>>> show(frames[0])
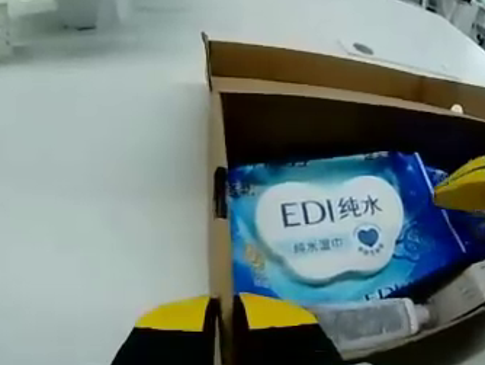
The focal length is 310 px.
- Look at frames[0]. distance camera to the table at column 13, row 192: 21.3 centimetres.
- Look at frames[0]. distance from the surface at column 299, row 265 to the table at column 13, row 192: 23.9 centimetres.
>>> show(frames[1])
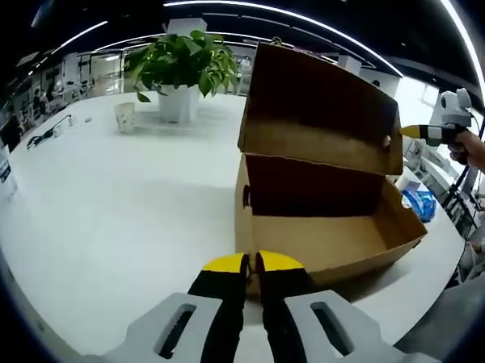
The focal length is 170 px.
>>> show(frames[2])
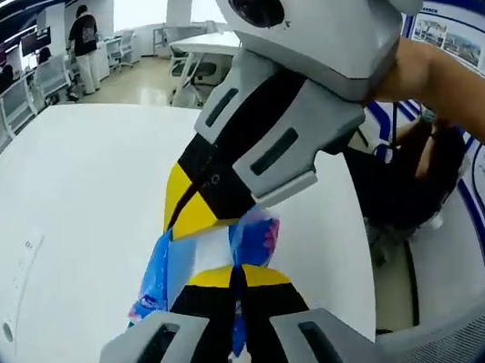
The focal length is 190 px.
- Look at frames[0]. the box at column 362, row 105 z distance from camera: 20.2 centimetres.
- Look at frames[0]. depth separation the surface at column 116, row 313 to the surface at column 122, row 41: 21.8 centimetres.
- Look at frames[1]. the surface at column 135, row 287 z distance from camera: 14.0 centimetres.
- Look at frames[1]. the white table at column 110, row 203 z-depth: 22.1 centimetres.
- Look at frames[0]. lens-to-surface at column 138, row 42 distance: 39.2 centimetres.
